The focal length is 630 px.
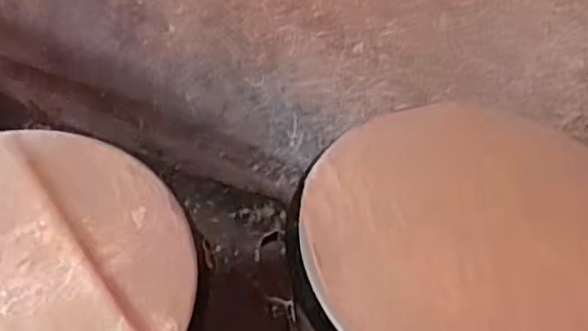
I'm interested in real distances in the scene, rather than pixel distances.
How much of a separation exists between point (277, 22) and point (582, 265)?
82.7 cm

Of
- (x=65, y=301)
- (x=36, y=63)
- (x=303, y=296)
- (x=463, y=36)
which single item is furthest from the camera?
(x=36, y=63)

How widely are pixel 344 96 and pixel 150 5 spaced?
0.49 metres

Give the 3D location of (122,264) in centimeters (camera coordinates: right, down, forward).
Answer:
(-17.1, 9.8, 60.8)

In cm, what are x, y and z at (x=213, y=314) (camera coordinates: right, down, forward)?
(-21.1, 38.3, 159.4)

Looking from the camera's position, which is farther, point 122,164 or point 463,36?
point 463,36

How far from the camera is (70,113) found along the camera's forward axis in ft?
5.80

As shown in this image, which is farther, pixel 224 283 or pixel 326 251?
pixel 224 283

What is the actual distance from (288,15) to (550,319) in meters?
0.84

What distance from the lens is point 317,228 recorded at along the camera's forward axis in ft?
2.17

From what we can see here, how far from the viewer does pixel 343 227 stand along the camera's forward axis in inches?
26.04

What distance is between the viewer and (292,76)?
1.43 m

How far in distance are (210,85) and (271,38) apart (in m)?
0.25

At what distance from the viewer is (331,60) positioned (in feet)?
4.41

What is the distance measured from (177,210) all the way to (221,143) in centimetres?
99.0

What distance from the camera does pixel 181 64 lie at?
1.53 metres

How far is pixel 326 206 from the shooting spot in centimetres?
67.9

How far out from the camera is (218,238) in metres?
1.63

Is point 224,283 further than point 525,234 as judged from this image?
Yes

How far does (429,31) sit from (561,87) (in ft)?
0.84

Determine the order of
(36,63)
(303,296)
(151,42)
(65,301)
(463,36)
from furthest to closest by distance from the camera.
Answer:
(36,63), (151,42), (463,36), (303,296), (65,301)

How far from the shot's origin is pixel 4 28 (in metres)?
1.66

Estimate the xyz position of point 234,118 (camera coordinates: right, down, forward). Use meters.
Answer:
(-0.155, -0.117, 1.589)
